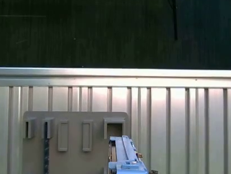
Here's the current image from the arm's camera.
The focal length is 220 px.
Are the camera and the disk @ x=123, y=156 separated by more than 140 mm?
Yep.
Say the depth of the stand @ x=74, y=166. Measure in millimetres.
426 mm.
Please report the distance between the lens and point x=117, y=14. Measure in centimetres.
128.4 cm.
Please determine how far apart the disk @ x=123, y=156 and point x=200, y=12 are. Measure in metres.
1.320 m.
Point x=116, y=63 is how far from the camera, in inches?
49.9 in.
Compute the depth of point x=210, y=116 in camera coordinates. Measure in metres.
0.455 m.
